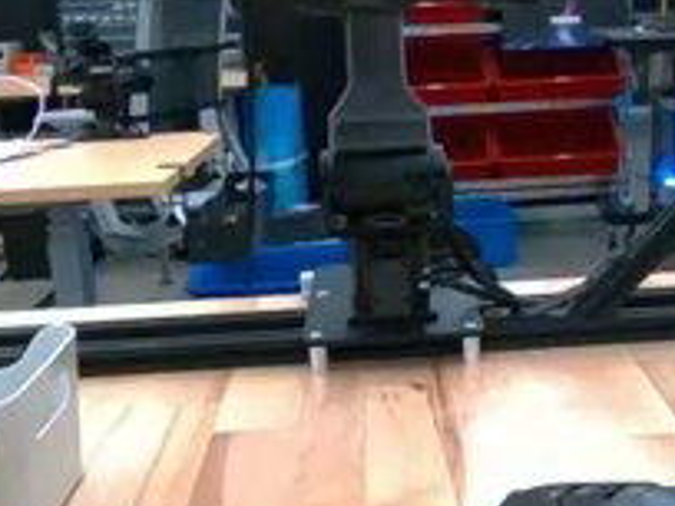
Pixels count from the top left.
How far away does the point at [630, 424] sit from the point where this was shot? Report lengths in mm.
The camera is 609 mm from the point at [630, 424].
What's the depth of the point at [203, 150] in this frame? Report lengths in mm.
Its depth is about 2313 mm.
Which sits closer to the camera, the point at [170, 491] or the point at [593, 147], in this frame?
The closer one is the point at [170, 491].
distance from the point at [236, 491] to the point at [203, 150]? Report lengths in mm.
The distance is about 1788 mm.
